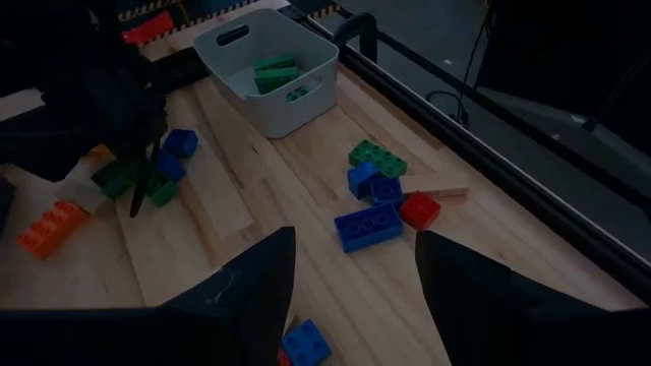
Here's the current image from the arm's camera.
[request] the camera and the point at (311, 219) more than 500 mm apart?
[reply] No.
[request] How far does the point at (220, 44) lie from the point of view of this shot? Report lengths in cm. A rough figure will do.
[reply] That's 51 cm.
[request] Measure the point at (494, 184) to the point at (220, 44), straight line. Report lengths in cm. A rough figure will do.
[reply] Somewhere around 44 cm.
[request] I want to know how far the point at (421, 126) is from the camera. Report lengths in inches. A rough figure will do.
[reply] I'd say 18 in.
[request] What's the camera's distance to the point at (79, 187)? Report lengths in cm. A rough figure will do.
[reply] Approximately 42 cm.
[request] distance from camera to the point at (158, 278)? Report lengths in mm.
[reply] Estimated at 347 mm.
